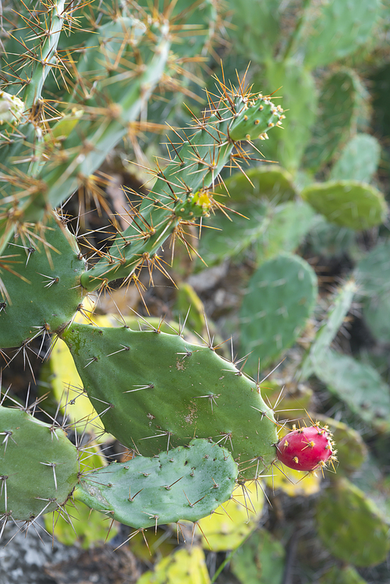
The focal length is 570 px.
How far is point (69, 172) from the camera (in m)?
0.36
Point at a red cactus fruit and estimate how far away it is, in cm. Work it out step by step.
Location: (306, 448)
Opposite edges: (277, 454), (334, 443)
Size in the image = √((334 - 277)² + (454 - 443)²) = 58 px
True size ≈ 4.8 cm
Depth = focal length × true size / size in the image = 570 × 4.8 / 58 = 47.2 cm
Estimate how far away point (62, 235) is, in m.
0.50
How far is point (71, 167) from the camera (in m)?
0.36
